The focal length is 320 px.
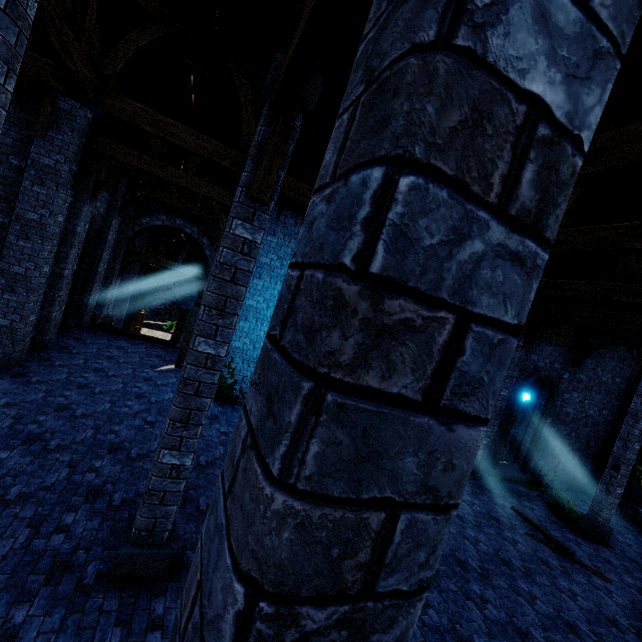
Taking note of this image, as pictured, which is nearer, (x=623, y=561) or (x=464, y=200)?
(x=464, y=200)

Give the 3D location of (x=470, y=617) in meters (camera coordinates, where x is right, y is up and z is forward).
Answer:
(2.71, -5.36, 5.80)

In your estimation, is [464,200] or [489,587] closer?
[464,200]

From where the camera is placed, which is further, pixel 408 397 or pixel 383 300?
pixel 408 397

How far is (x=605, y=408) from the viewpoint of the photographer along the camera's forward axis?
14.4 m

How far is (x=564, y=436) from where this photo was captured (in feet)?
45.0

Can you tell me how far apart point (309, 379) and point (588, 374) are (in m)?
17.3

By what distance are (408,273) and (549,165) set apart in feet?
1.25

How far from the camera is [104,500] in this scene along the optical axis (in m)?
5.67

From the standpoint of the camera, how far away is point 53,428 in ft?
23.2

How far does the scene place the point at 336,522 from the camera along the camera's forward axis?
60 centimetres

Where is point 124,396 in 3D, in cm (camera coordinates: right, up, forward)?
(-583, -225, 954)

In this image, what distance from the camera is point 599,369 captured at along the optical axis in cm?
1375

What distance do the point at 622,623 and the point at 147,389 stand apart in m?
13.5

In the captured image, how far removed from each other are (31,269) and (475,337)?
1157 cm

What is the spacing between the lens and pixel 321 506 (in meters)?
0.59

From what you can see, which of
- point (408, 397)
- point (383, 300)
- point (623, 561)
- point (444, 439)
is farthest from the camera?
point (623, 561)

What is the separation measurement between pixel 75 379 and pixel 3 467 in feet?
14.4

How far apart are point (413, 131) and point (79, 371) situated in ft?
41.1

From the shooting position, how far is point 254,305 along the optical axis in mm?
11234

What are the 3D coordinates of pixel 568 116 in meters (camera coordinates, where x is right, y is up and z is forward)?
(0.49, 0.40, 0.63)

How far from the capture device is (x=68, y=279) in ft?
36.2

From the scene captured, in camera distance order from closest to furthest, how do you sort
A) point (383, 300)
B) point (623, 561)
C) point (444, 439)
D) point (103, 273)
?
point (383, 300)
point (444, 439)
point (623, 561)
point (103, 273)
